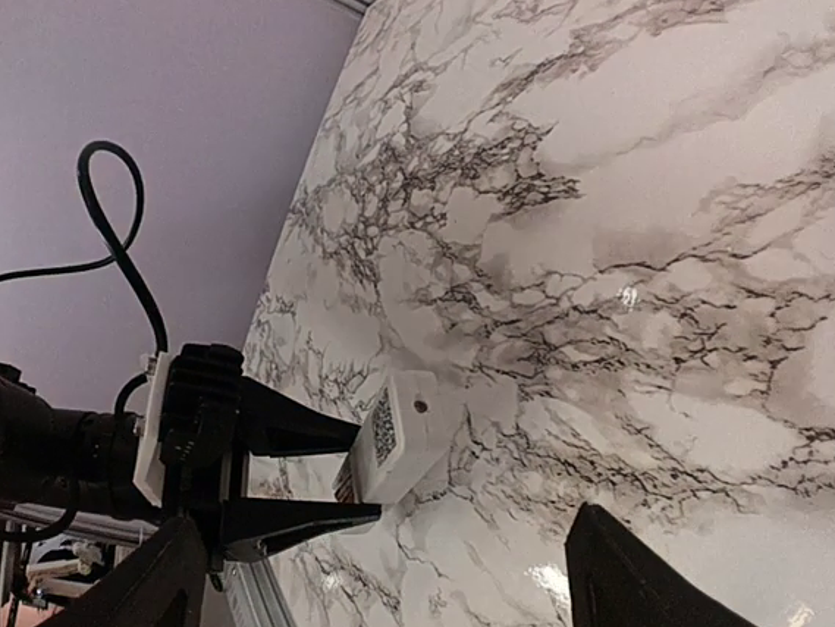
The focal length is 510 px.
jaw tips to the QR code label @ <385, 433> forward along the gripper's axis (centimeters) ... 9
